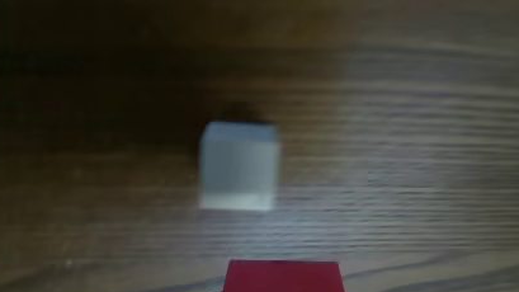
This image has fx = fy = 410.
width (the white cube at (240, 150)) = 2.7 centimetres.
